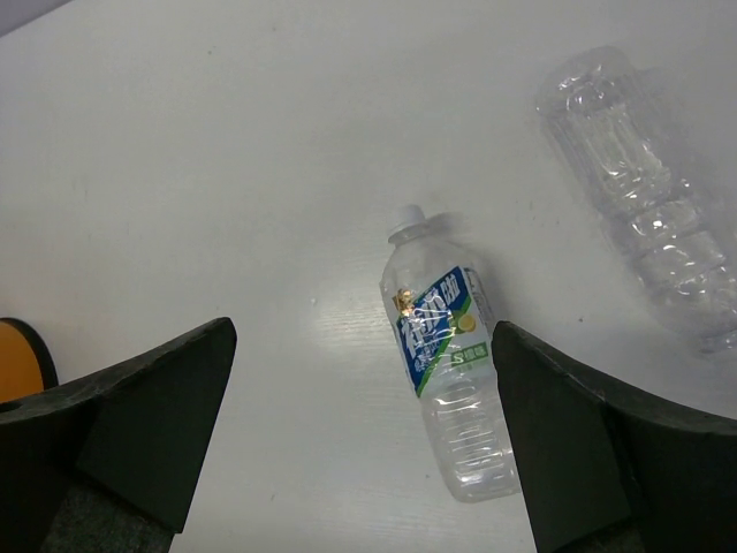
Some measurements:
Depth reading at the surface at (424, 114)?
36 centimetres
From the camera's viewpoint, is the surface at (199, 241) closer in than the surface at (138, 468)?
no
Where along the depth axis is the surface at (633, 156), counting from the camera?
29 centimetres
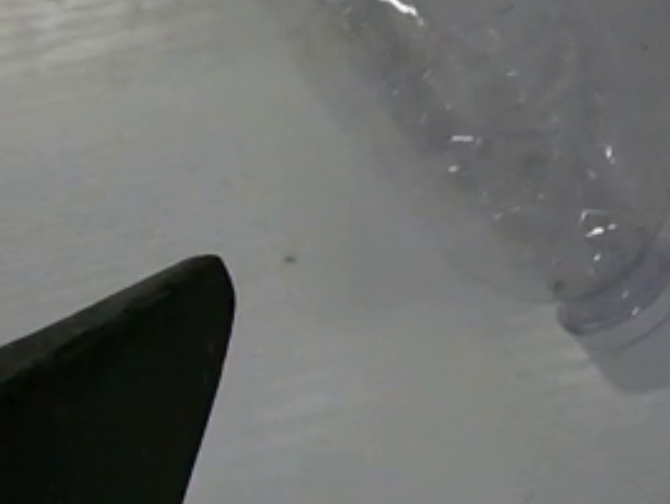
Depth reading at the surface at (578, 389)?
27 centimetres
Where along the depth axis is the surface at (1, 11), counting from the camera?
24 centimetres
